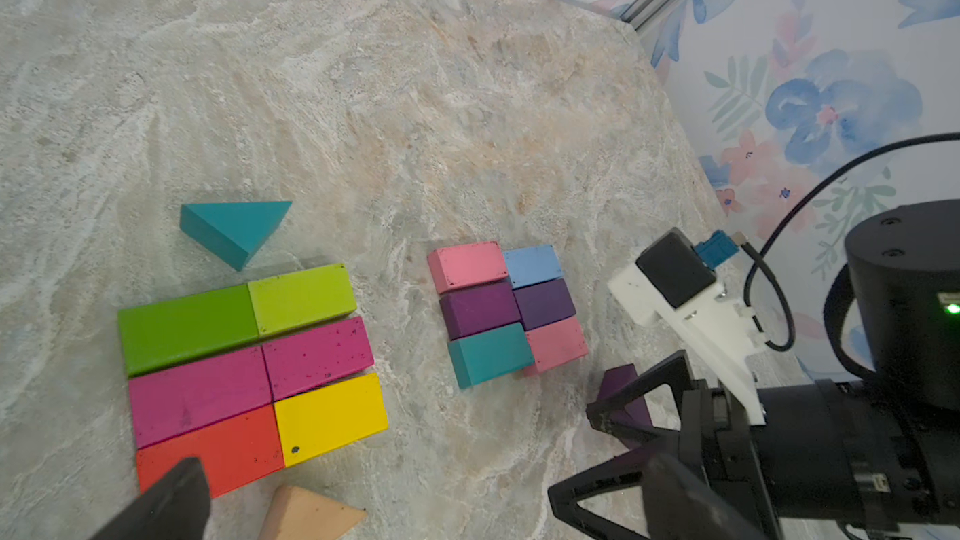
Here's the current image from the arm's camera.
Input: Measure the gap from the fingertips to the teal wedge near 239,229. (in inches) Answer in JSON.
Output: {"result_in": 7.4}
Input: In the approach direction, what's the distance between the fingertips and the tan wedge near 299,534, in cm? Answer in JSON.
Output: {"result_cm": 6.1}
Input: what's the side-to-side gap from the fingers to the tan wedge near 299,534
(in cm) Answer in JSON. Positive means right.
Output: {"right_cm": -5.9}
